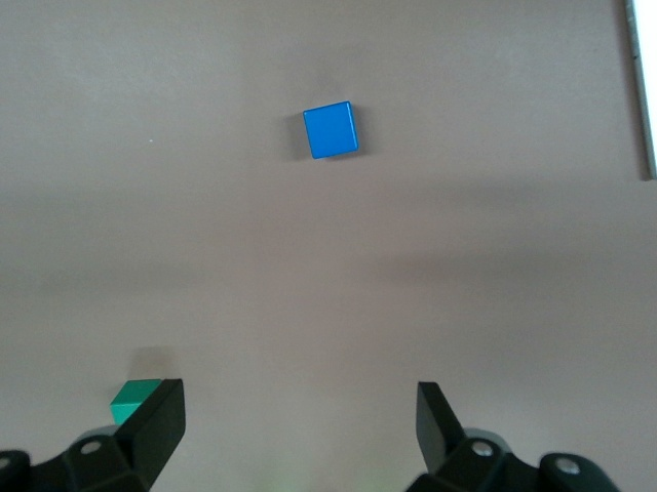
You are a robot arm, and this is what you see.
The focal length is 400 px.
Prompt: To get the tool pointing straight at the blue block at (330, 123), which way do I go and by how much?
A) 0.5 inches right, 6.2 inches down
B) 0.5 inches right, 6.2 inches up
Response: B) 0.5 inches right, 6.2 inches up

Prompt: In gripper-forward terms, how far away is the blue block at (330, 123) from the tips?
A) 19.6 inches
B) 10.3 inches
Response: B) 10.3 inches

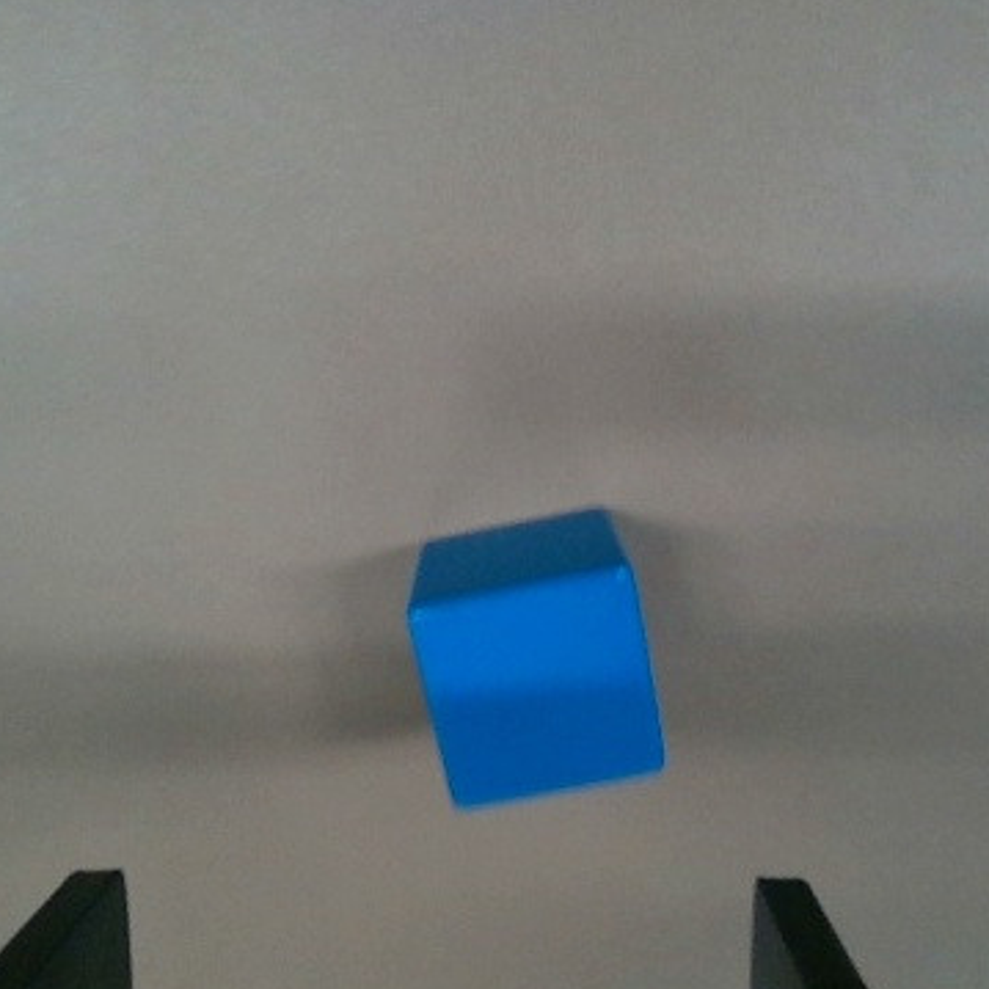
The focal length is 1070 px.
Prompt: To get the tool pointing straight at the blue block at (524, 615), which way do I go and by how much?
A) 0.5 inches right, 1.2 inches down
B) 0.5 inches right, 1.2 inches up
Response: B) 0.5 inches right, 1.2 inches up

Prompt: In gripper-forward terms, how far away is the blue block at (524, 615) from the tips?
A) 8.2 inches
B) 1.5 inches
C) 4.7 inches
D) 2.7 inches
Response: D) 2.7 inches

